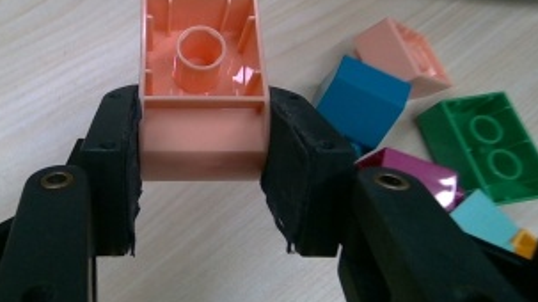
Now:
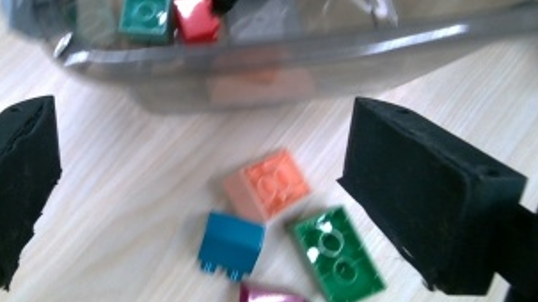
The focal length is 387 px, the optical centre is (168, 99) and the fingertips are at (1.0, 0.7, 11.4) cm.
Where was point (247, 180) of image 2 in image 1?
[398, 33]
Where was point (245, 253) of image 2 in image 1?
[385, 110]
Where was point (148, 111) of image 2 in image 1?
out of view
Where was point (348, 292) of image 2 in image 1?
[509, 190]
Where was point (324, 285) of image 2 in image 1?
[477, 171]
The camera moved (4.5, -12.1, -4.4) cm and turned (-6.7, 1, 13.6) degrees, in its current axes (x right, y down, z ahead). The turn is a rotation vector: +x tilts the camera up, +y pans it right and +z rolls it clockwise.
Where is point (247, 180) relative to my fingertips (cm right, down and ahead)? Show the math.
Match in image 1: (398, 33)
Lens distortion: small
With the camera's turn undone = (398, 33) rotated by (6.7, -1, -13.6) degrees = (369, -67)
Parallax in y = -67 - 180 = -247 px
Pixels from centre = -67 - 99 = -166 px
Depth = (focal length × move down - pixels from centre × move ahead) / parallax = (387 × (-12.1) - (-166) × (-4.4)) / (-247) = (-4682.7 - 730.4) / (-247) = -5413.1 / (-247) = 21.9 cm
Right of the camera = (x - centre x) × depth / focal length = (247 - 168) × 21.9 / 387 = 4.5 cm
Down from the camera = (y - centre y) × depth / focal length = (180 - 99) × 21.9 / 387 = 4.6 cm
From the fingertips = (right, down, depth) - fingertips = (4.5, 4.6, 21.9) - (1.0, 0.7, 11.4) = (3.5, 3.9, 10.5) cm
Between the fingers? no
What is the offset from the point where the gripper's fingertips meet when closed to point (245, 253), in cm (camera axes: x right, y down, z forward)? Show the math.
Match in image 1: (385, 110)
Lens distortion: small
With the camera's turn undone = (385, 110) rotated by (6.7, -1, -13.6) degrees = (370, 14)
Parallax in y = 14 - 253 = -239 px
Pixels from centre = 14 - 99 = -85 px
Depth = (focal length × move down - pixels from centre × move ahead) / parallax = (387 × (-12.1) - (-85) × (-4.4)) / (-239) = (-4682.7 - 374) / (-239) = -5056.7 / (-239) = 21.2 cm
Right of the camera = (x - centre x) × depth / focal length = (245 - 168) × 21.2 / 387 = 4.2 cm
Down from the camera = (y - centre y) × depth / focal length = (253 - 99) × 21.2 / 387 = 8.4 cm
From the fingertips = (right, down, depth) - fingertips = (4.2, 8.4, 21.2) - (1.0, 0.7, 11.4) = (3.2, 7.7, 9.8) cm
Between the fingers? no
